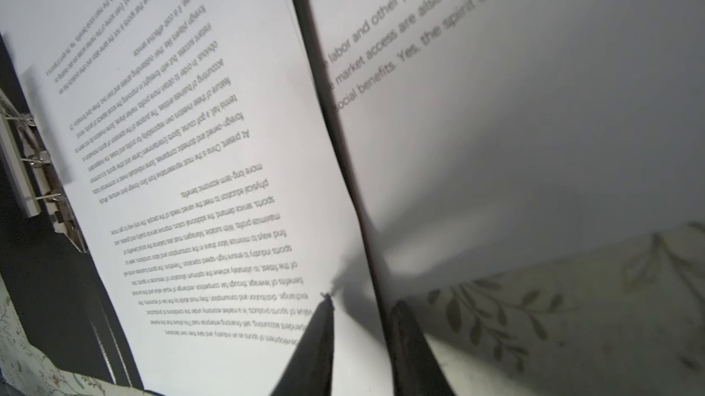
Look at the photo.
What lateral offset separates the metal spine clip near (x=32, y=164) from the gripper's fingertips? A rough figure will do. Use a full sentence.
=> The sideways correction needed to align the end effector with the metal spine clip near (x=32, y=164) is 206 mm to the left.
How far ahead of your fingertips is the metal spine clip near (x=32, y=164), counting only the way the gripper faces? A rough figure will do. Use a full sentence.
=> For the fingertips to be even with the metal spine clip near (x=32, y=164), the arm must advance 97 mm.
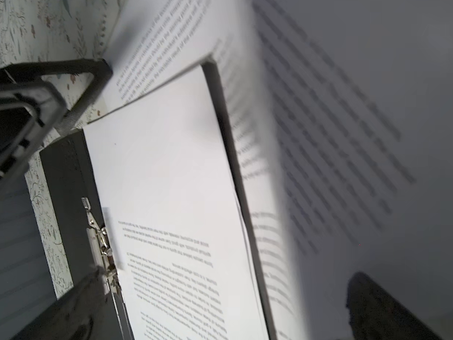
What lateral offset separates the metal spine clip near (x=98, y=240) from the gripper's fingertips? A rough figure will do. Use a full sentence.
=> The sideways correction needed to align the end effector with the metal spine clip near (x=98, y=240) is 146 mm to the left.
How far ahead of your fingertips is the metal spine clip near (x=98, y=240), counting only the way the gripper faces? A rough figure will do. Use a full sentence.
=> For the fingertips to be even with the metal spine clip near (x=98, y=240), the arm must advance 150 mm.
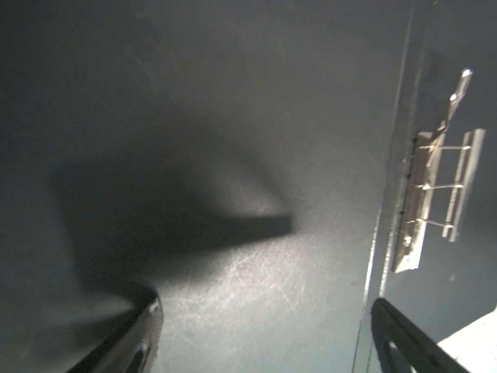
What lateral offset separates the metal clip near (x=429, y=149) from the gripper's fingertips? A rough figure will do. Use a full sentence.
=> The sideways correction needed to align the end effector with the metal clip near (x=429, y=149) is 108 mm to the right.
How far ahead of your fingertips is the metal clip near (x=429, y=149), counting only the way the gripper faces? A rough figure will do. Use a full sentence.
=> For the fingertips to be even with the metal clip near (x=429, y=149), the arm must advance 73 mm.
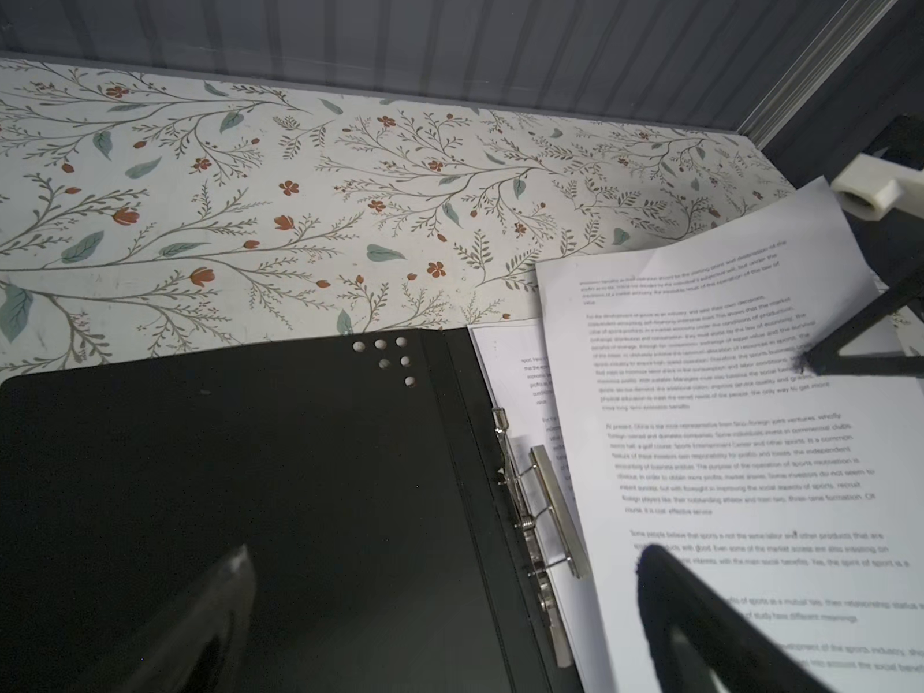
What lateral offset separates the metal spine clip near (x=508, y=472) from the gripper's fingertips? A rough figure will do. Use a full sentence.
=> The sideways correction needed to align the end effector with the metal spine clip near (x=508, y=472) is 41 mm to the right.
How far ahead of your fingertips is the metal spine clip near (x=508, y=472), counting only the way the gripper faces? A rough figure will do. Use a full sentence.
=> For the fingertips to be even with the metal spine clip near (x=508, y=472), the arm must advance 120 mm.
